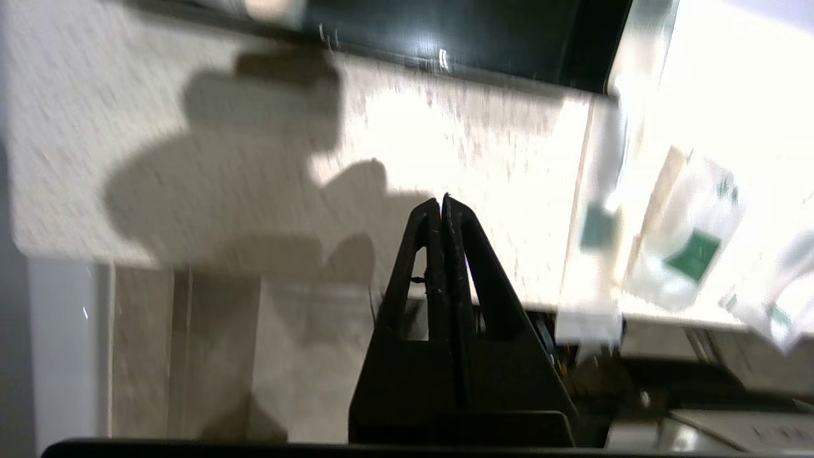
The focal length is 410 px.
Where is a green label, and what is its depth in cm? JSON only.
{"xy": [690, 261], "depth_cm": 25.3}
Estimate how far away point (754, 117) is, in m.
0.242
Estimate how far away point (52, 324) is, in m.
0.443
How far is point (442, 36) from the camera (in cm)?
20.6
